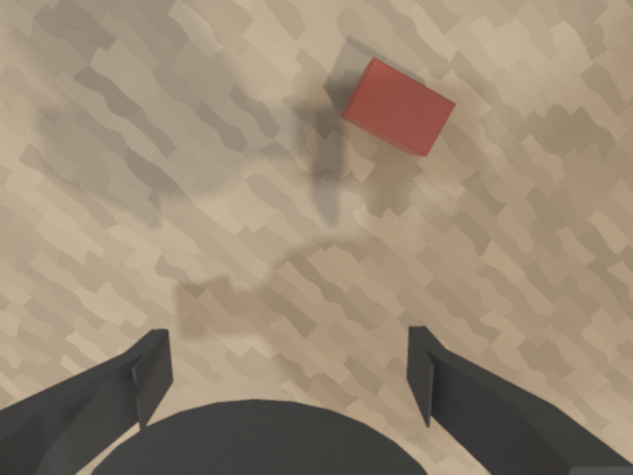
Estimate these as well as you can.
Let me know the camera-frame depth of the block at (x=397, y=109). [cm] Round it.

18 centimeters

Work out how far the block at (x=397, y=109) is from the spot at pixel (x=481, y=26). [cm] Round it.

7 centimeters

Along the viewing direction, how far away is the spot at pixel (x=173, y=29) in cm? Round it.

20 centimeters

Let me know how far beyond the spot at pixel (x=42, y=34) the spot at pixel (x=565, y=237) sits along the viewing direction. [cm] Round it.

3 centimeters

